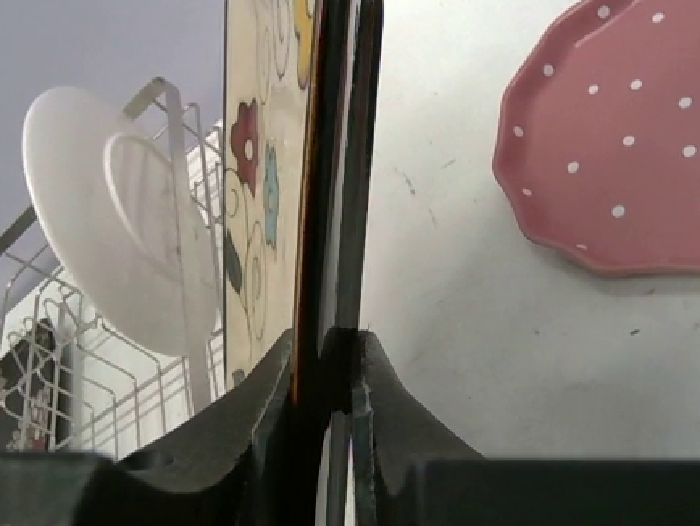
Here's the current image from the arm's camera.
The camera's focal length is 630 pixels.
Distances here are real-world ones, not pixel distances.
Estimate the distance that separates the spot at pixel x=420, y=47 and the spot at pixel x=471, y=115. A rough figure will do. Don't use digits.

Ten centimetres

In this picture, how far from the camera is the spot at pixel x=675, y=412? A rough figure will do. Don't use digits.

Twenty-eight centimetres

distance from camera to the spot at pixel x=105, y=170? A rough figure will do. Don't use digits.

Thirty-nine centimetres

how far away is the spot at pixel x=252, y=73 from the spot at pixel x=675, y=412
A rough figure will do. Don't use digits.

Twenty-three centimetres

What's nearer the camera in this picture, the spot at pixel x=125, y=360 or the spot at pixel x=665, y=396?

The spot at pixel x=665, y=396

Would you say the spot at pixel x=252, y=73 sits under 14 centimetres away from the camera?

No

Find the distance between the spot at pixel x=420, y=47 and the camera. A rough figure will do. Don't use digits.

Forty-nine centimetres

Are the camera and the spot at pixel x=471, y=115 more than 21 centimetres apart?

Yes

